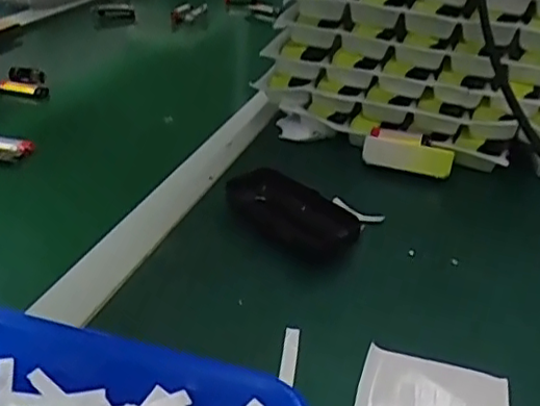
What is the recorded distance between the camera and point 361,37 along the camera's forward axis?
579mm

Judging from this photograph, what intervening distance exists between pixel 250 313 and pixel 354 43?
0.879ft

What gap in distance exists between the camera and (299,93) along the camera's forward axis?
61.8 centimetres

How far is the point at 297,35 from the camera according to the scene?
60.4cm

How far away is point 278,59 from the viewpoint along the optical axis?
0.607 metres

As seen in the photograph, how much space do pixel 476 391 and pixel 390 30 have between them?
0.334m

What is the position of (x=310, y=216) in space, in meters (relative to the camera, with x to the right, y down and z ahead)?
(0.031, 0.010, 0.489)

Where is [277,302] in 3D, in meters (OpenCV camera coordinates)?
(0.005, 0.071, 0.461)

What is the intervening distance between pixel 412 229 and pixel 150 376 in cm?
34.5

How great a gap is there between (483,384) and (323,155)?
1.006 ft

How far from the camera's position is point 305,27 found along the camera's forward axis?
597mm

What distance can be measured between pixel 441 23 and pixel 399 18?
3.7 centimetres

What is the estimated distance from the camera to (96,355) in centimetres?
34.3

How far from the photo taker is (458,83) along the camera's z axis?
571 mm

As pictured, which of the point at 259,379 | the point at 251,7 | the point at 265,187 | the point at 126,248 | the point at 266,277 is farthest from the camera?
the point at 251,7

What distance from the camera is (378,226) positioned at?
1.668 feet

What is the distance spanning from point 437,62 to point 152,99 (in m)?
0.672

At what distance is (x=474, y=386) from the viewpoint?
0.362 meters

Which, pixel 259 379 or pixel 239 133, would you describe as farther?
pixel 239 133

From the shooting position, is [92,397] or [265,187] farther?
[265,187]

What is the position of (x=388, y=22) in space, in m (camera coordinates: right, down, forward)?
(0.104, -0.159, 0.561)

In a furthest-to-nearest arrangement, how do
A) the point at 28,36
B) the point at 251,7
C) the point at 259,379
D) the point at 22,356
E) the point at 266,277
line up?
the point at 251,7, the point at 28,36, the point at 266,277, the point at 22,356, the point at 259,379

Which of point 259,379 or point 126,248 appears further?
point 126,248
